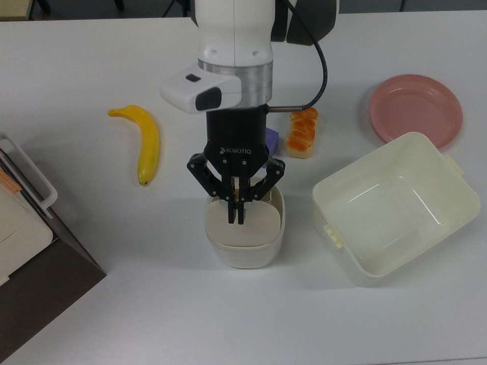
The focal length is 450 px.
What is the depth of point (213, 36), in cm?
48.9
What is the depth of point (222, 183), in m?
0.594
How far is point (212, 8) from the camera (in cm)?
47.1
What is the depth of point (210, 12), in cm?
47.5
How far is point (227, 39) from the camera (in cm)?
48.5
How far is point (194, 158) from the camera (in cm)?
59.5
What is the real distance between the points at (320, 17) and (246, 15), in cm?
12.2
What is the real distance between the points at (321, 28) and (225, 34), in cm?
14.4
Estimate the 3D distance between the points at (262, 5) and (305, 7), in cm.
9.2
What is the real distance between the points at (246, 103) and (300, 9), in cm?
13.8
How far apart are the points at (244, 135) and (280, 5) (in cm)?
16.3
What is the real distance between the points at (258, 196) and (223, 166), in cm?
6.4
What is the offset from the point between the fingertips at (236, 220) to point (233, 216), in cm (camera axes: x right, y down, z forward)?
-0.4, -0.6, -0.3
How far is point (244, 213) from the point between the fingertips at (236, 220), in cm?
2.2
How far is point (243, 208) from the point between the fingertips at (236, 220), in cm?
2.9
